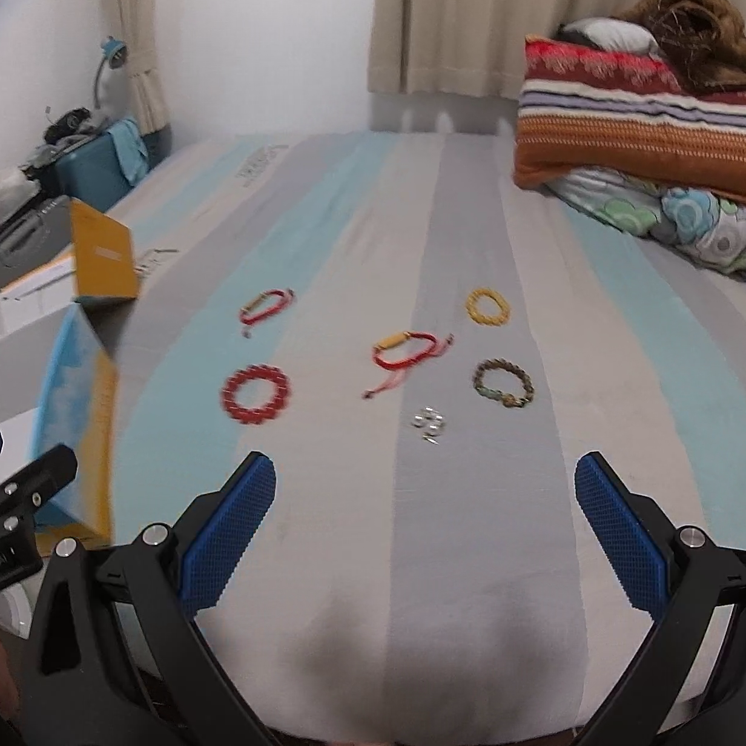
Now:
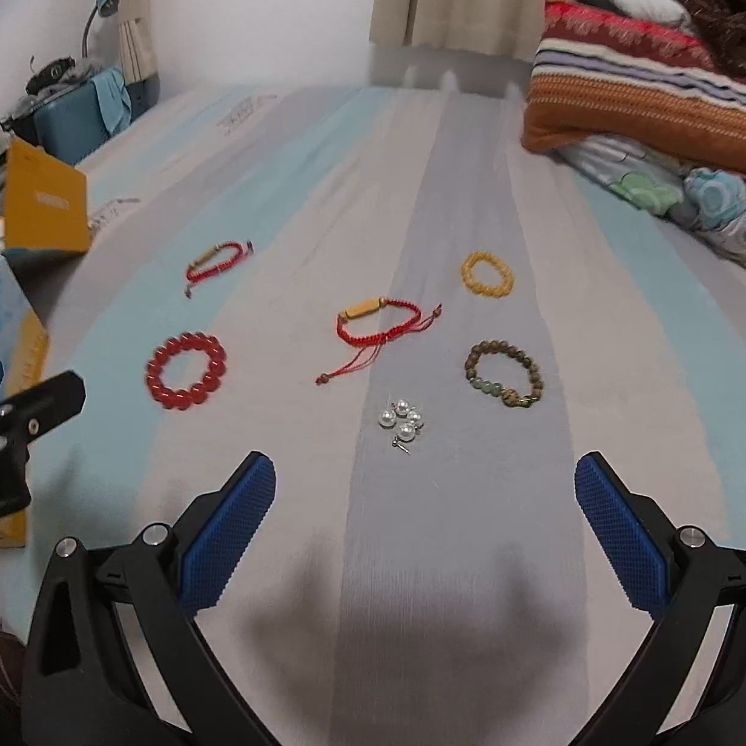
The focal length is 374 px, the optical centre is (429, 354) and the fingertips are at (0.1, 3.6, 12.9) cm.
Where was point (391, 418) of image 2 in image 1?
[421, 419]
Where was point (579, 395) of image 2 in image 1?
[563, 396]
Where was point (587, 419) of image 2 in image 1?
[571, 415]
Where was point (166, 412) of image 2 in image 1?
[243, 427]
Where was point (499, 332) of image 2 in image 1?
[499, 352]
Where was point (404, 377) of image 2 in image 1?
[428, 390]
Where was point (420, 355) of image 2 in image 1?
[439, 374]
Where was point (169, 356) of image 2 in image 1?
[240, 384]
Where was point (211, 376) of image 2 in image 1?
[279, 398]
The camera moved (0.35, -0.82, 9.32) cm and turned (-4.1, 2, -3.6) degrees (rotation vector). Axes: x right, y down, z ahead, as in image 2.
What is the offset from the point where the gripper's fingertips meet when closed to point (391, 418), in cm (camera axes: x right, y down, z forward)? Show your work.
Same point in image 1: (421, 419)
Lens distortion: small
Without the rotation = (421, 419) rotated by (4.1, -2, 3.6) degrees = (405, 391)
Shift in y = 391 − 418 = -27 px
Pixels from centre = 391 − 354 = 37 px
Depth = (focal length × move down − pixels from centre × move ahead) ÷ shift = (374 × (-0.82) − 37 × 9.32) ÷ (-27) = (-306.68 − 344.84) ÷ (-27) = -651.52 ÷ (-27) = 24.1 cm
Right of the camera = (x − centre x) × depth ÷ focal length = (391 − 429) × 24.1 ÷ 374 = -2.4 cm
Down from the camera = (y − centre y) × depth ÷ focal length = (418 − 354) × 24.1 ÷ 374 = 4.1 cm
Offset = (right, down, depth) − fingertips = (-2.4, 4.1, 24.1) − (0.1, 3.6, 12.9) = (-2.5, 0.5, 11.2) cm
Would the fingertips close on that exact spot? no
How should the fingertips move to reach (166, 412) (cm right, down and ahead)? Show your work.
Same point in image 1: (243, 427)
Lens distortion: too large to triangulate
Estimated depth ≈ 22.3 cm
Right of the camera ≈ -19.4 cm
Down from the camera ≈ 4.3 cm
Offset = (right, down, depth) − fingertips = (-19.4, 4.3, 22.3) − (0.1, 3.6, 12.9) = (-19.5, 0.7, 9.4) cm
Would the fingertips close on that exact spot? no
